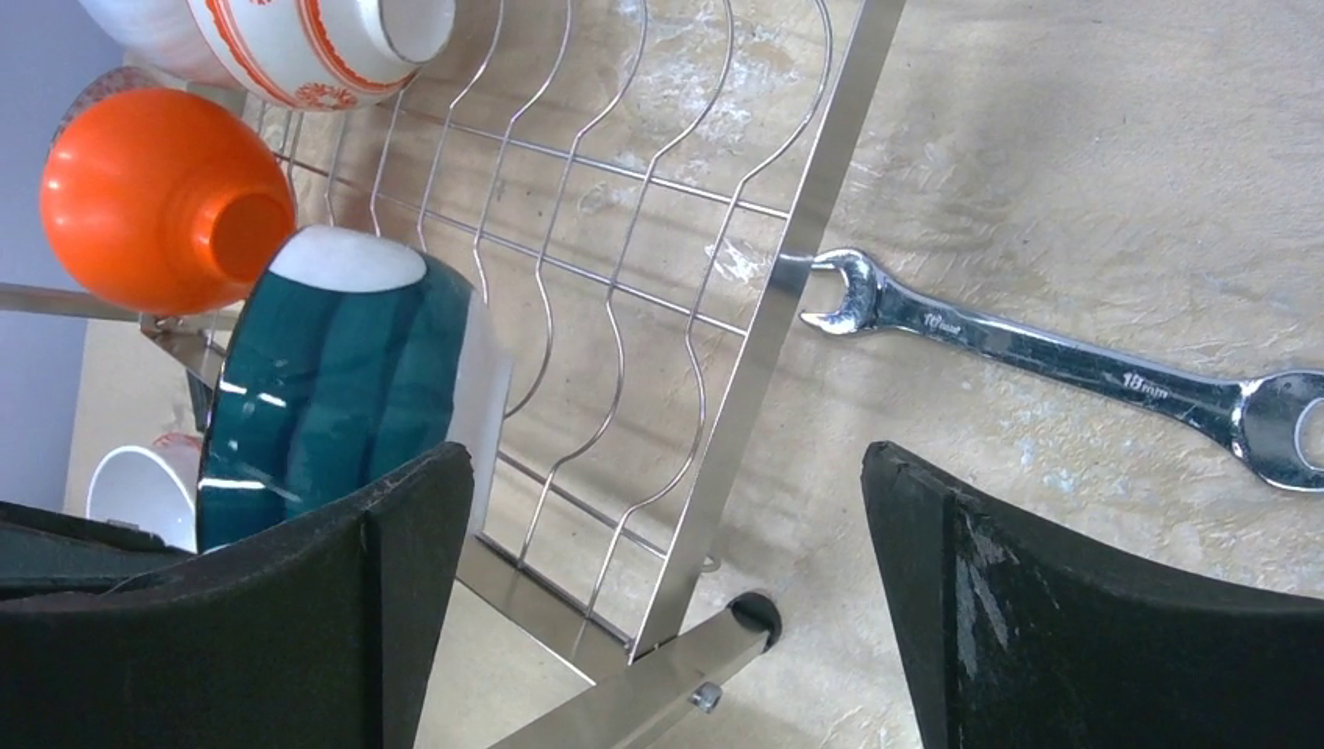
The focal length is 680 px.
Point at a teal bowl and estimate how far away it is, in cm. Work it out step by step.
Position in the image: (366, 373)
Endpoints: (220, 380), (499, 429)
Size in the image = sqrt((499 - 220)**2 + (429 - 380)**2) = 283 px
Actual size ~ 6.9 cm
Depth = focal length * actual size / size in the image = 680 * 6.9 / 283 = 16.6 cm
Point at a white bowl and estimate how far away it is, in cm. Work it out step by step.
Position in the image: (323, 55)
Endpoints: (216, 55), (434, 55)
Size in the image = 434 - 216 = 218 px
Actual size ~ 8.4 cm
Depth = focal length * actual size / size in the image = 680 * 8.4 / 218 = 26.2 cm
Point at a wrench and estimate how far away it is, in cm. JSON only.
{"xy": [1248, 412], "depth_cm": 19.3}
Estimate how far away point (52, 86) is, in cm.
56.7
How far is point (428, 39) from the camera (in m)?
0.28
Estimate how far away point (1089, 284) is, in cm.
21.7
